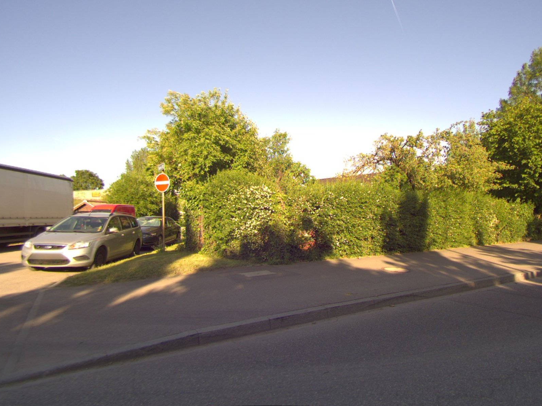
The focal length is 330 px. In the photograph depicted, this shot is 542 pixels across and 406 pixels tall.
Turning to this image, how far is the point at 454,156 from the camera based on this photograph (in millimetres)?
13277

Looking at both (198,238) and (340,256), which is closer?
(340,256)

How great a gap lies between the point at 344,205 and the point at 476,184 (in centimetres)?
837

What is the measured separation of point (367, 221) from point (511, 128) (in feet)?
41.7

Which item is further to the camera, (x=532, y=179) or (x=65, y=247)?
(x=532, y=179)

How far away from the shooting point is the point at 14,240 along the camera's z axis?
16.8m

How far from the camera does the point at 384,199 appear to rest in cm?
1067

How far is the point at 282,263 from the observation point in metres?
8.88

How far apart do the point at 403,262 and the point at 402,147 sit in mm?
4027

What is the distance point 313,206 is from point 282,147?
943 cm

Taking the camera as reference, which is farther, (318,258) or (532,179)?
(532,179)

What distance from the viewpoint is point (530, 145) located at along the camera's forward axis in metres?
15.9

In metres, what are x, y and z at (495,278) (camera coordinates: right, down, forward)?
(5.08, 1.66, 7.50)

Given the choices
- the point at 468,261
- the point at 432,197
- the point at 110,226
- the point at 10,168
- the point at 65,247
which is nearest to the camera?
the point at 65,247

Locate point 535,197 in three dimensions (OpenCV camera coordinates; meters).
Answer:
(13.51, -0.28, 16.90)

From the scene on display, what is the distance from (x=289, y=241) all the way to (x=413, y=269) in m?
3.21

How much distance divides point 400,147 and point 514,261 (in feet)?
14.8

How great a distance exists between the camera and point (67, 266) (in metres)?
9.15

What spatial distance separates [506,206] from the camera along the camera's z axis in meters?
15.1

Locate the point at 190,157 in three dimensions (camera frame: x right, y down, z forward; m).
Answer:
(-2.97, -1.61, 12.30)

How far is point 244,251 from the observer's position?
9.53 metres

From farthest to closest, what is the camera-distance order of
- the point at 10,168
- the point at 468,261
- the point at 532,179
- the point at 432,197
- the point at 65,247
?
1. the point at 532,179
2. the point at 10,168
3. the point at 432,197
4. the point at 468,261
5. the point at 65,247

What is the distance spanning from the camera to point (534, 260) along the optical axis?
923 cm
